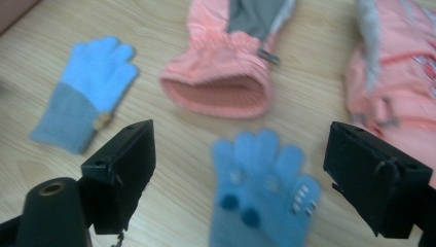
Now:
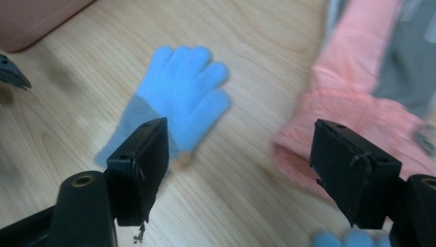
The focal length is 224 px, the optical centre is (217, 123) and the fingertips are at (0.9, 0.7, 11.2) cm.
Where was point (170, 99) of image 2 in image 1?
[89, 78]
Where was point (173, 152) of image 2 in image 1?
[94, 116]
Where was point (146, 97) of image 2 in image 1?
[68, 82]
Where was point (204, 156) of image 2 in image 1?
[121, 114]
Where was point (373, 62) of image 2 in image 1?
[224, 10]
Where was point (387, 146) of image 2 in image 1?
[233, 60]
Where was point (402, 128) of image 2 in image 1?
[245, 47]
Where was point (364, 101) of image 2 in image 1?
[221, 37]
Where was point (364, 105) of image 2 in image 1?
[221, 39]
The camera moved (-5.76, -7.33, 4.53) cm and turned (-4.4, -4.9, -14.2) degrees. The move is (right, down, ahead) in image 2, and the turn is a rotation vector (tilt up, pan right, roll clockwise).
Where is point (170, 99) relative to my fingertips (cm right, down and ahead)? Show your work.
In image 1: (89, 78)
Lens distortion: small
Without the rotation = (89, 78) rotated by (4.4, 4.9, 14.2) degrees = (127, 35)
Disparity in y = 35 - 99 = -64 px
Pixels from centre = 35 - 123 = -88 px
Depth = (focal length * move down - pixels from centre * move ahead) / disparity = (224 * (-7.33) - (-88) * 4.53) / (-64) = (-1641.92 - (-398.64)) / (-64) = -1243.28 / (-64) = 19.4 cm
Right of the camera = (x - centre x) * depth / focal length = (170 - 217) * 19.4 / 224 = -4.1 cm
Down from the camera = (y - centre y) * depth / focal length = (99 - 123) * 19.4 / 224 = -2.1 cm
From the fingertips = (right, down, depth) - fingertips = (-4.1, -2.1, 19.4) - (0.9, 0.7, 11.2) = (-5.0, -2.8, 8.2) cm
Would the fingertips close on that exact spot? no
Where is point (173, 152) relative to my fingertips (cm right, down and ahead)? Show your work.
In image 1: (94, 116)
Lens distortion: small
Without the rotation = (94, 116) rotated by (4.4, 4.9, 14.2) degrees = (124, 73)
Disparity in y = 73 - 152 = -79 px
Pixels from centre = 73 - 123 = -50 px
Depth = (focal length * move down - pixels from centre * move ahead) / disparity = (224 * (-7.33) - (-50) * 4.53) / (-79) = (-1641.92 - (-226.5)) / (-79) = -1415.42 / (-79) = 17.9 cm
Right of the camera = (x - centre x) * depth / focal length = (173 - 217) * 17.9 / 224 = -3.5 cm
Down from the camera = (y - centre y) * depth / focal length = (152 - 123) * 17.9 / 224 = 2.3 cm
From the fingertips = (right, down, depth) - fingertips = (-3.5, 2.3, 17.9) - (0.9, 0.7, 11.2) = (-4.4, 1.6, 6.7) cm
Would the fingertips close on that exact spot? no
